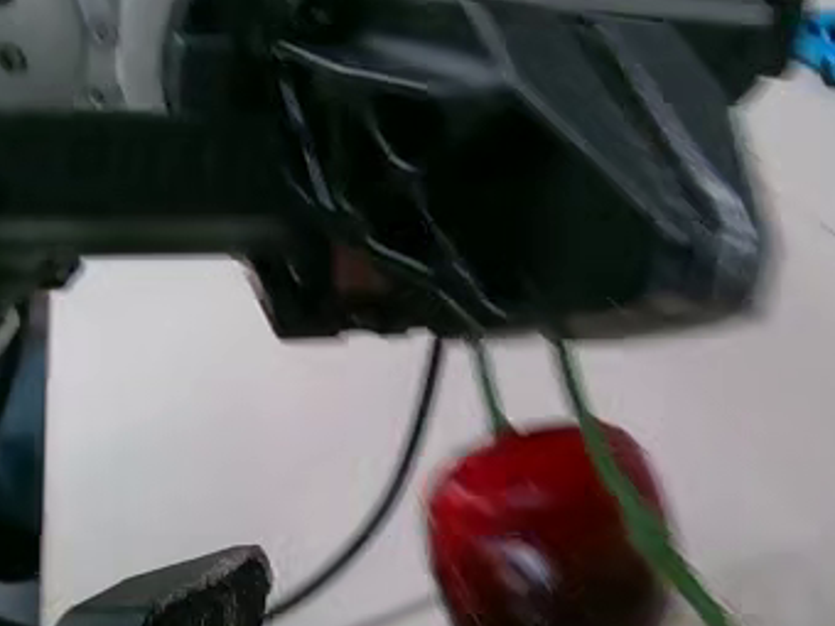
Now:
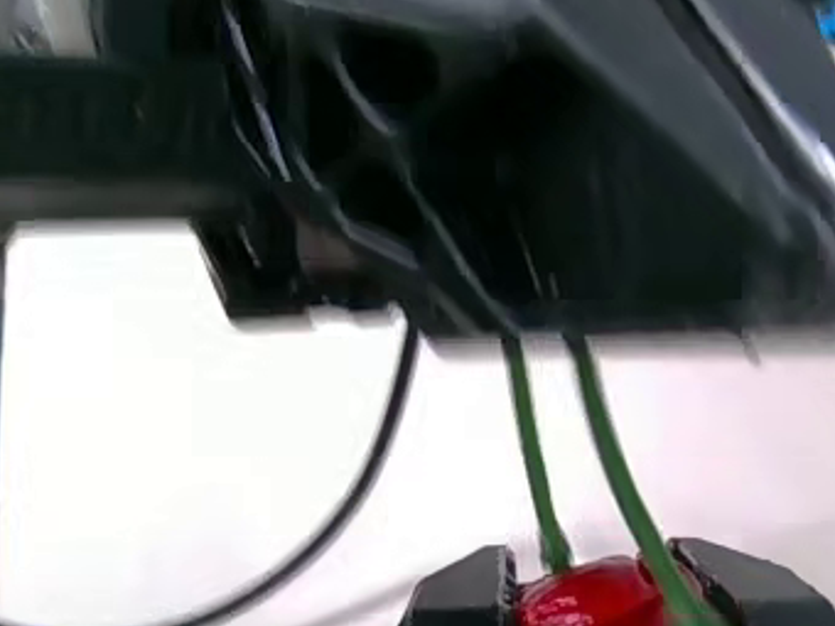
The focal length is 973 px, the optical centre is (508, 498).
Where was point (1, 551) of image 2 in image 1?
[51, 555]
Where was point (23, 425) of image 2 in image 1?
[71, 443]
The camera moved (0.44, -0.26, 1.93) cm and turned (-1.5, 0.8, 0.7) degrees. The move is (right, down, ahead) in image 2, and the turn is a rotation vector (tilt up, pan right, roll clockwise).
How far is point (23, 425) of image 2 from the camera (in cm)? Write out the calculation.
Match in image 1: (71, 443)
Lens distortion: small
With the camera's turn undone = (71, 443) rotated by (1.5, -0.8, -0.7) degrees = (53, 422)
Shift in x = 53 - 23 = 30 px
Pixels from centre = 53 - 508 = -455 px
Depth = (focal length · move right - pixels from centre · move ahead) / shift = (973 · 0.44 - (-455) · 1.93) / 30 = (428.12 - (-878.15)) / 30 = 1306.27 / 30 = 43.5 cm
